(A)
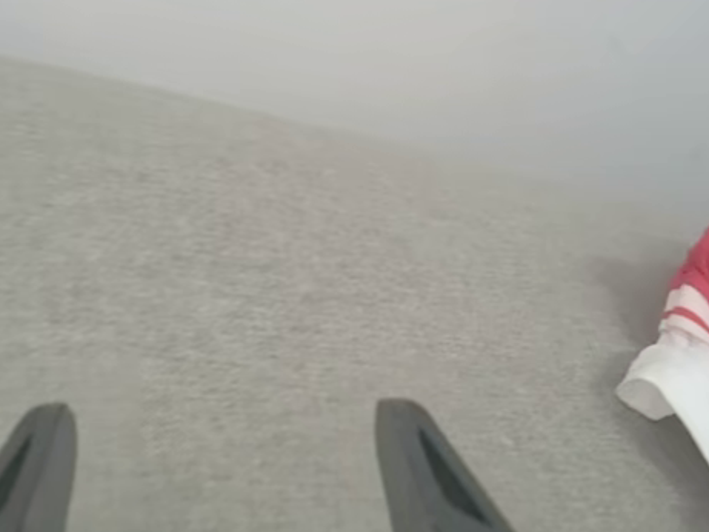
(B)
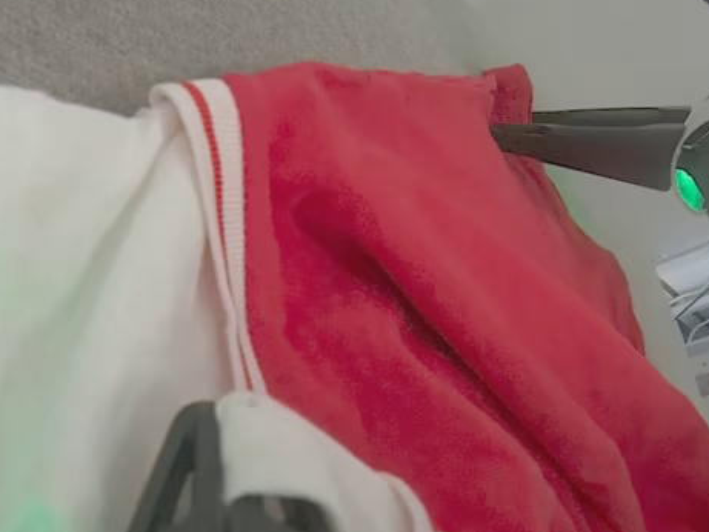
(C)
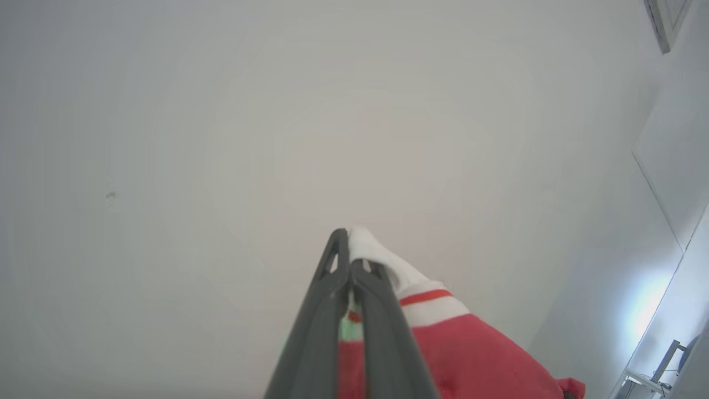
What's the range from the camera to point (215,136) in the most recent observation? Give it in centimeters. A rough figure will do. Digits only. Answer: 24
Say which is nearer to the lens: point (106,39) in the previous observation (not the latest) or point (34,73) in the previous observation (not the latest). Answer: point (34,73) in the previous observation (not the latest)
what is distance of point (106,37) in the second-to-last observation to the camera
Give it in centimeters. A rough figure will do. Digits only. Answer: 16
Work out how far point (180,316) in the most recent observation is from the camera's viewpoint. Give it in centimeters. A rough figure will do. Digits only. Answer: 25
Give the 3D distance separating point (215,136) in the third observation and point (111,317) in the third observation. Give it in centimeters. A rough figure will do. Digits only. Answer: 19
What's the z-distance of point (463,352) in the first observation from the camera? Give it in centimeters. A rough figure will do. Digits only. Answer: 26
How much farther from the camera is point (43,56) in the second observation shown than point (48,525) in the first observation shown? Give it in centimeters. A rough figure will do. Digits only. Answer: 6
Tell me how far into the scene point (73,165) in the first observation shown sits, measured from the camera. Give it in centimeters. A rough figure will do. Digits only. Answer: 26
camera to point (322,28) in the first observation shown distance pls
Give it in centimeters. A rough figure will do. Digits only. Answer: 52
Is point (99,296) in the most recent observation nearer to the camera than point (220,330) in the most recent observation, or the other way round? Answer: point (99,296) in the most recent observation
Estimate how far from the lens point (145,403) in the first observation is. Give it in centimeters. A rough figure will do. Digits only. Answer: 19
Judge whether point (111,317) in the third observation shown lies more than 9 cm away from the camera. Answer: yes
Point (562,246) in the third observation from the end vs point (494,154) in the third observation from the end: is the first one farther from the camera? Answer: no
